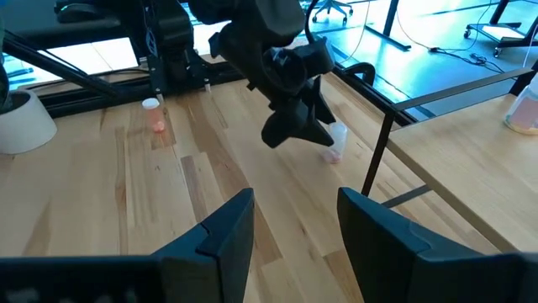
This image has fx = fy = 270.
quick check: the white cap at (150, 103) left or right of the tool tip
Answer: Left.
How far ahead of your fingertips is the white cap at (150, 103), counting only the way the gripper faces? A rough figure will do.
Answer: Approximately 38 cm.
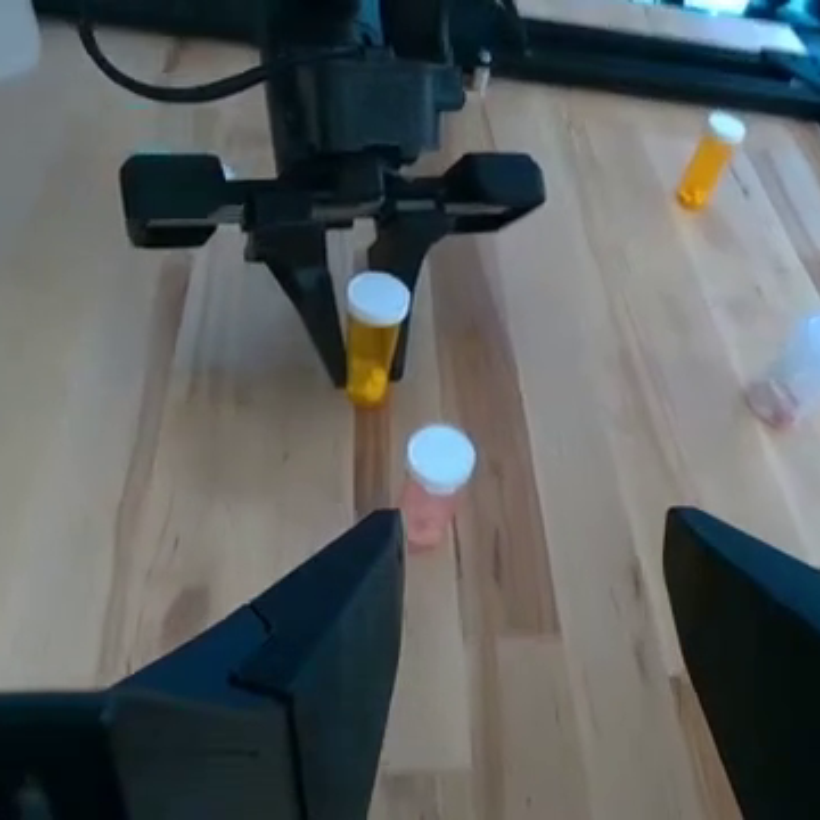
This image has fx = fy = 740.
quick check: the small pink-bodied bottle at (440, 447) left or right of the tool tip
Answer: Left.
How far ahead of your fingertips is the small pink-bodied bottle at (440, 447), counting only the way the gripper faces? A rough figure will do.
Answer: Approximately 16 cm.
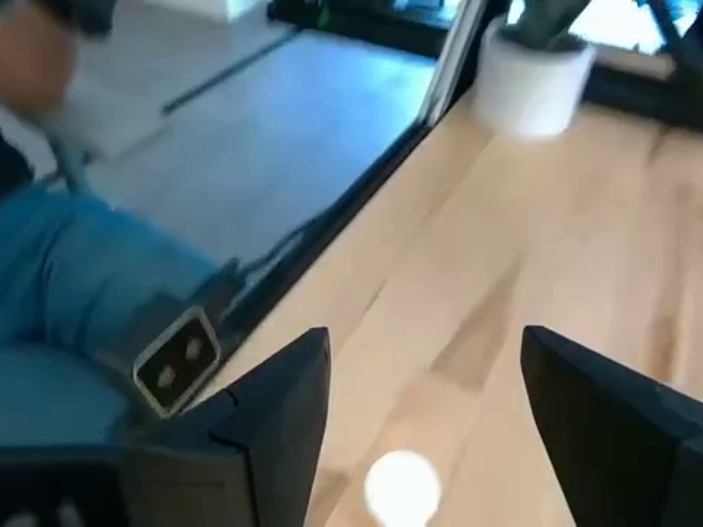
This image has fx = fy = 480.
quick check: the potted plant at (536, 59) left or right of the tool tip
Answer: Right.
How far ahead of your fingertips is the potted plant at (536, 59), counting only the way the gripper faces? A rough figure will do.
Answer: Approximately 32 cm.
